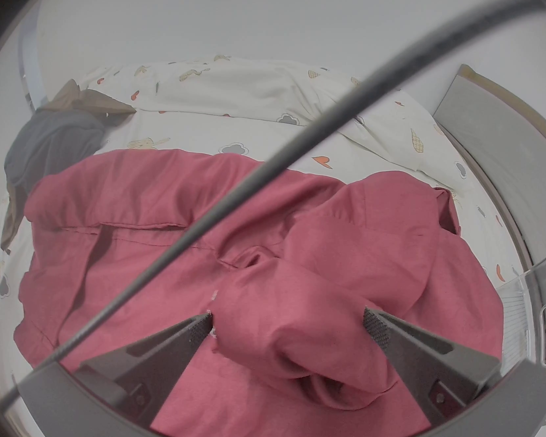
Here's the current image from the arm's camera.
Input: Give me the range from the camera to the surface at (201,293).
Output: The picture puts the surface at (201,293) at a depth of 134 millimetres.
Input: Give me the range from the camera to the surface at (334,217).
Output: The picture puts the surface at (334,217) at a depth of 162 millimetres.
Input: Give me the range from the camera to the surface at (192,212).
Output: The picture puts the surface at (192,212) at a depth of 166 millimetres.
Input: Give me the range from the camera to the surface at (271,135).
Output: The picture puts the surface at (271,135) at a depth of 303 millimetres.
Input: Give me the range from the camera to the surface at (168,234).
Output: The picture puts the surface at (168,234) at a depth of 164 millimetres.
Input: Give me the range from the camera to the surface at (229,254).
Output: The picture puts the surface at (229,254) at a depth of 147 millimetres.
